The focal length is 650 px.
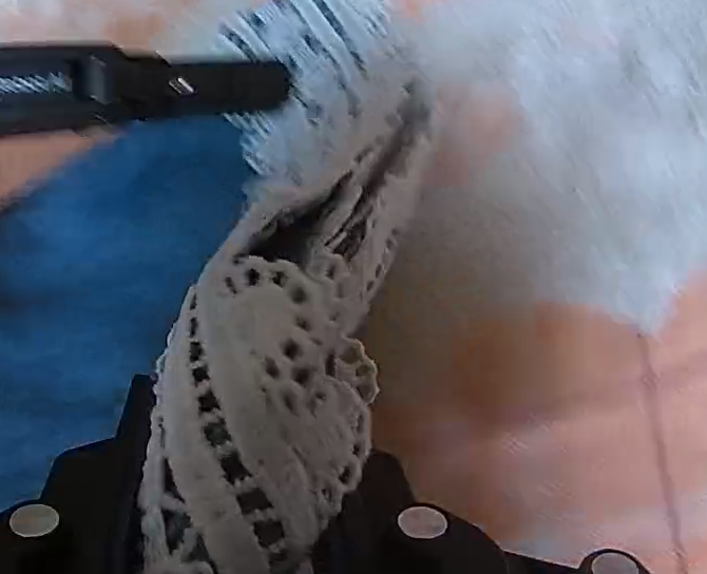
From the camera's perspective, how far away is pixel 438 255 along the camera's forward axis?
180 mm

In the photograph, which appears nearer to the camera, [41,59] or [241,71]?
[41,59]

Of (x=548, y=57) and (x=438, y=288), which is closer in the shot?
(x=438, y=288)

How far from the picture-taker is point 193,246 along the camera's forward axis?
0.212 meters

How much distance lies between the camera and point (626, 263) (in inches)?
5.99

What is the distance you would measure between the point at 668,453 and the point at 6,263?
9.86 inches

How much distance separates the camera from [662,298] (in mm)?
143

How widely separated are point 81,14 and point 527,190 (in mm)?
459

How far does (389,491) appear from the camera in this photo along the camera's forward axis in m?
0.091

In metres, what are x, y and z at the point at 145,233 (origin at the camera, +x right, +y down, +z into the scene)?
(-0.075, -0.019, 0.224)

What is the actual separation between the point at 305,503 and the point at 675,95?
0.565 ft

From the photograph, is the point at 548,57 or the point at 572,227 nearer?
the point at 572,227

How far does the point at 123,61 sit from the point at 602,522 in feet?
0.470

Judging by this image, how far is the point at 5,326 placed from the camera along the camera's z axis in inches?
8.88

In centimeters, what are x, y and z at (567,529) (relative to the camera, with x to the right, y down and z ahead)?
(4.6, 5.0, 12.4)

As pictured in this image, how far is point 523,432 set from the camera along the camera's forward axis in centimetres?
14.0

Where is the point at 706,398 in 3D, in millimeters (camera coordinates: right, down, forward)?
(79, 25, 127)

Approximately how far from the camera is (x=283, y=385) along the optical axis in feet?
0.283

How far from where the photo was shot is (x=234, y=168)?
0.223 m

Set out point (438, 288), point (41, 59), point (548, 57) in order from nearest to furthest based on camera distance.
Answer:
point (41, 59) → point (438, 288) → point (548, 57)

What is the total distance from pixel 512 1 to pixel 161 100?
17.4 centimetres

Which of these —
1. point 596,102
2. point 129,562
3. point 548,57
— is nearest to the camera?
point 129,562
